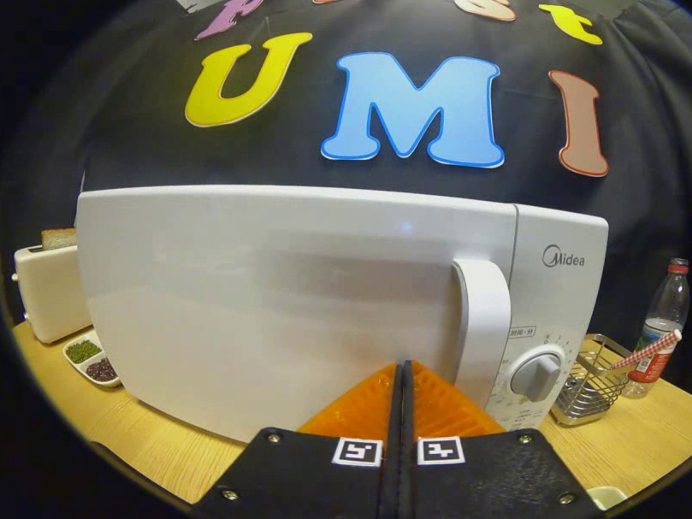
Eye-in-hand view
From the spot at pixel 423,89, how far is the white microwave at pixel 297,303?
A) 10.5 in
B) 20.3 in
B)

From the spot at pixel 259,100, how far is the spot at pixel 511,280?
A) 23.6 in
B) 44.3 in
A)

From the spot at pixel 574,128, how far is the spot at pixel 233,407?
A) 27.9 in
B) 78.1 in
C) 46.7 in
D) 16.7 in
A)

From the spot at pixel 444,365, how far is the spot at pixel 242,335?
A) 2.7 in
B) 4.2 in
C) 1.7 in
B)

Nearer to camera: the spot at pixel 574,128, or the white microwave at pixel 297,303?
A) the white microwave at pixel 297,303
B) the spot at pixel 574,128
A)

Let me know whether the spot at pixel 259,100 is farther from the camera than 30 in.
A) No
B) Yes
A)

